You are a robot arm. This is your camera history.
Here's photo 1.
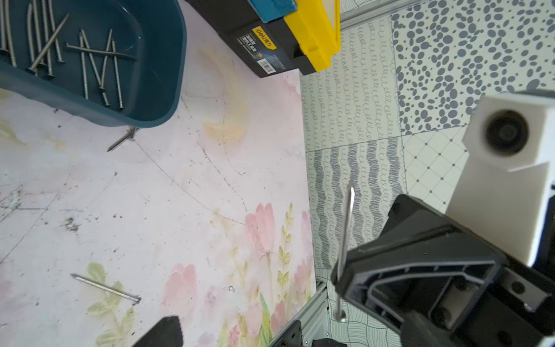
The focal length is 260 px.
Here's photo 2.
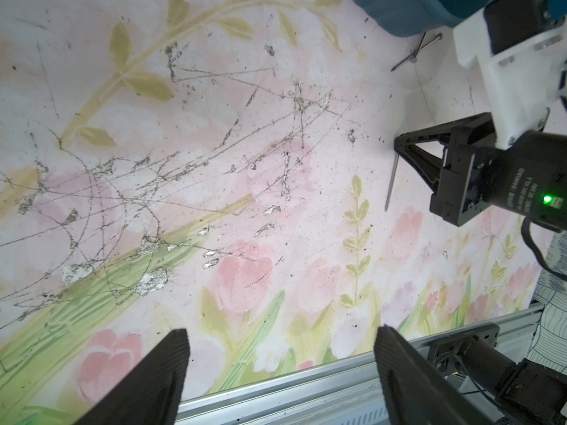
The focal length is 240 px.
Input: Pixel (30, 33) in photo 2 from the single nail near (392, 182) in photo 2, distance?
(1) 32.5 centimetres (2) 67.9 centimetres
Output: (1) 32.5 centimetres
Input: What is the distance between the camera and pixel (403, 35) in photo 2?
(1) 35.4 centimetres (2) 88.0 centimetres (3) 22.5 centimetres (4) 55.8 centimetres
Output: (3) 22.5 centimetres
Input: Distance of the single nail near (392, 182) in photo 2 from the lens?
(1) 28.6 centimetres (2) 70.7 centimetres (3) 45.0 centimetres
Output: (1) 28.6 centimetres
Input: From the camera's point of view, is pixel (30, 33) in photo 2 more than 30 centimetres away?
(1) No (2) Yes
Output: (1) No
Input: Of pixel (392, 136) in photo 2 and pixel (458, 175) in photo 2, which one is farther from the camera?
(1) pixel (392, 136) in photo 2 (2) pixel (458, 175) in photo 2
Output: (1) pixel (392, 136) in photo 2
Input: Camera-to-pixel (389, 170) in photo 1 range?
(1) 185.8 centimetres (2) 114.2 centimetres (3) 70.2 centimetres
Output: (3) 70.2 centimetres
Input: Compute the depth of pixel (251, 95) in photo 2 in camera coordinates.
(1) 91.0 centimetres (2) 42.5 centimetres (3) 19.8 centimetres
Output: (3) 19.8 centimetres
